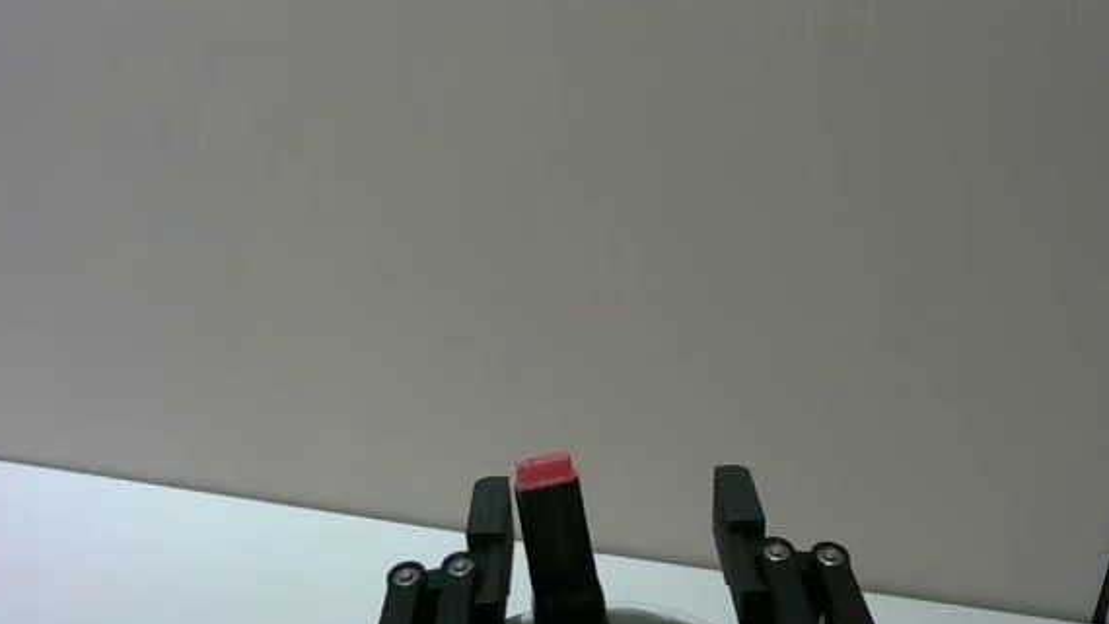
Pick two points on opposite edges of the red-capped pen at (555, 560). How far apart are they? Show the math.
Physical size ≈ 1.3 cm
Edges: (528, 565), (591, 555)
Size in the image = √((591 − 528)² + (565 − 555)²) = 64 px
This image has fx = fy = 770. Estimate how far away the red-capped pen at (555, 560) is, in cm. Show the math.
Depth = focal length × physical size / size in the image = 770 × 1.3 / 64 = 15.6 cm
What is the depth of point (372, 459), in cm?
36.2
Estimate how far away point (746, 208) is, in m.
0.278
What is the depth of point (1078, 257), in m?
0.258
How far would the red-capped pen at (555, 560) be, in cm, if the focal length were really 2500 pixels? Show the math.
Depth = focal length × physical size / size in the image = 2500 × 1.3 / 64 = 50.8 cm
